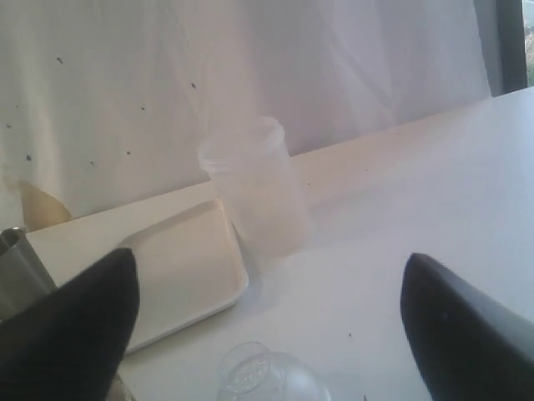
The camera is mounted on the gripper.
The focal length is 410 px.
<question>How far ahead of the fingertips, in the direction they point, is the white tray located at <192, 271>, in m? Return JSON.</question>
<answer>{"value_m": 0.342}</answer>
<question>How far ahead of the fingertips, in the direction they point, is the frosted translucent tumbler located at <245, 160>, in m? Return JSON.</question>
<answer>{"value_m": 0.300}</answer>
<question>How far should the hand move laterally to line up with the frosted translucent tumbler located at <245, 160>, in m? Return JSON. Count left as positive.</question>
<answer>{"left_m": 0.019}</answer>
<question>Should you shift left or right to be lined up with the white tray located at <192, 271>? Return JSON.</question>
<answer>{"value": "left"}</answer>
